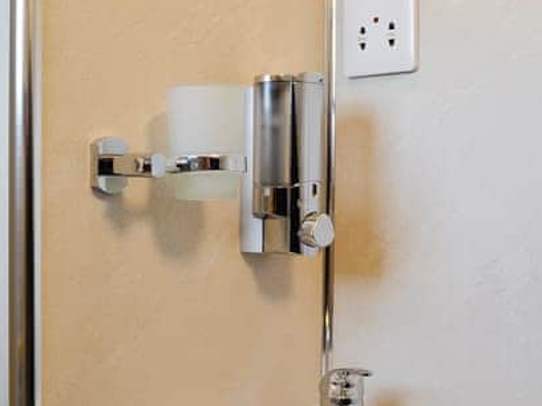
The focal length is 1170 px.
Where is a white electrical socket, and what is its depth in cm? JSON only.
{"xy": [380, 5], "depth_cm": 125.0}
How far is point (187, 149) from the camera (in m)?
1.104
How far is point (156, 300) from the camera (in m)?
1.150
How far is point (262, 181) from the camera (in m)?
1.180
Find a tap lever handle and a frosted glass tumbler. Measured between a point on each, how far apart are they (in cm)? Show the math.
Tap lever handle: at (344, 381), depth ≈ 117.0 cm
Frosted glass tumbler: at (206, 137), depth ≈ 110.1 cm
Gap across the image ≈ 28.2 cm
Depth gap = 117.0 - 110.1 = 6.9 cm
Straight-line distance = sqrt(gap across the image^2 + depth gap^2) = sqrt(28.2^2 + 6.9^2) = 29.0 cm
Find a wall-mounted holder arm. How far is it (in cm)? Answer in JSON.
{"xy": [148, 165], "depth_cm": 108.3}
